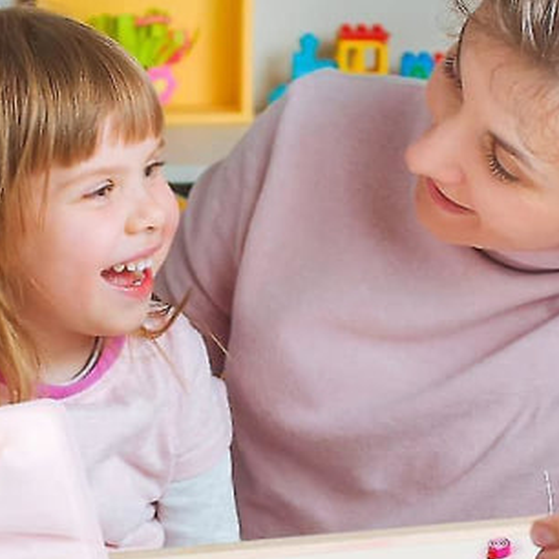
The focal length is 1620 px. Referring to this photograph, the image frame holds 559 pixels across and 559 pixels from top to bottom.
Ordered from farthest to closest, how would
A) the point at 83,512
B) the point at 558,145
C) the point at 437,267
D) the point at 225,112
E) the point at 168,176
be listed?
the point at 225,112 > the point at 168,176 > the point at 437,267 > the point at 558,145 > the point at 83,512

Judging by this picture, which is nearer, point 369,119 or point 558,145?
point 558,145

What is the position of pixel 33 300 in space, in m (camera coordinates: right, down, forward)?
(-0.18, 0.02, 1.17)

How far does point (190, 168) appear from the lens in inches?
77.6

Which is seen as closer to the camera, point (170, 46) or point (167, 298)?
point (167, 298)

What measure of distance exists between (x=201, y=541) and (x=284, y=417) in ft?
0.51

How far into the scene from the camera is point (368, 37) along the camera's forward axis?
2388 mm

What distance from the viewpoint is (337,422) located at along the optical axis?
52.9 inches

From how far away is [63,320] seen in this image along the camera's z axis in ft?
3.85

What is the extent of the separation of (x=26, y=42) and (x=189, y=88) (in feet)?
4.09

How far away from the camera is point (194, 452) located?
124 centimetres

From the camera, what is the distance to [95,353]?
3.96 feet

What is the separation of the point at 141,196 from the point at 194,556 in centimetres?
32

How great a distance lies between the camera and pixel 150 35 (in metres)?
2.27

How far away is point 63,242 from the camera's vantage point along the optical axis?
3.69 ft

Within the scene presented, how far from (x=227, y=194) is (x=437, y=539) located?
0.53 metres

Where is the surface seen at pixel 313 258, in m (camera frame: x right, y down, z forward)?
(0.03, -0.02, 1.35)

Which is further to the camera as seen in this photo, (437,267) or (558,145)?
(437,267)

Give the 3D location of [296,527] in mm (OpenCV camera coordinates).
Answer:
(15, 211, 1379)

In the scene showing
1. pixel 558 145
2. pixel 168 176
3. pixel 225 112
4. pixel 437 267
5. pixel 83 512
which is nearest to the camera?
pixel 83 512

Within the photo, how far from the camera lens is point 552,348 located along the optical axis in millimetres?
1299

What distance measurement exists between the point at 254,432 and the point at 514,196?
39cm

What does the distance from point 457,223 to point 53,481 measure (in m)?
0.40
